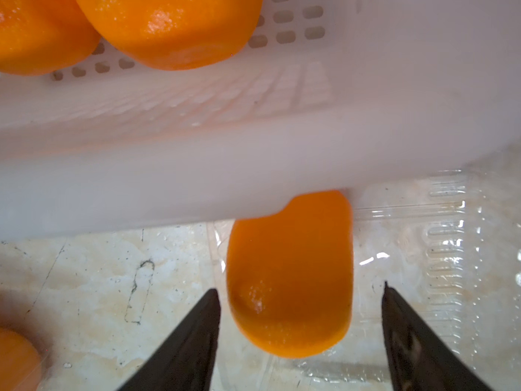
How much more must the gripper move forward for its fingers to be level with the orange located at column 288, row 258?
About 1.8 cm.
